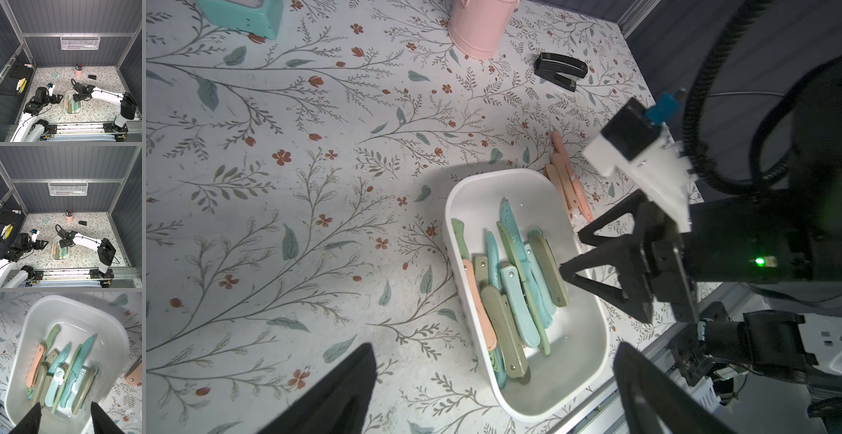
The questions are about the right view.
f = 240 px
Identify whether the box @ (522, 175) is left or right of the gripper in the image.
Right, I think.

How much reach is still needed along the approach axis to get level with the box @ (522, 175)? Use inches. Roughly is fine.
10 in ahead.

